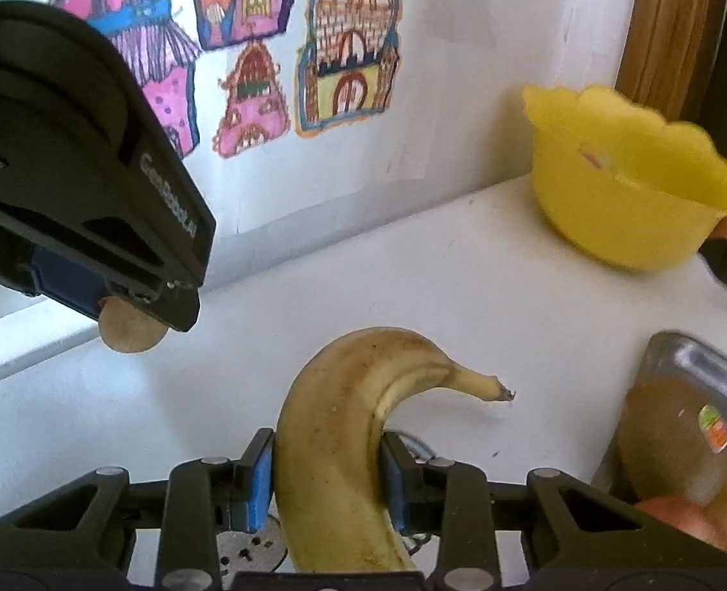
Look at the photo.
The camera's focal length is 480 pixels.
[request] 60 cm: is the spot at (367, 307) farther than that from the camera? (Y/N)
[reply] N.
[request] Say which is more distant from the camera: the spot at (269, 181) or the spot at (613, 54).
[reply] The spot at (613, 54).
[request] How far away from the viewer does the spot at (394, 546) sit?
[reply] 10.2 cm.
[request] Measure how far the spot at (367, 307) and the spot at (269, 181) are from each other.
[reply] 9.1 cm.
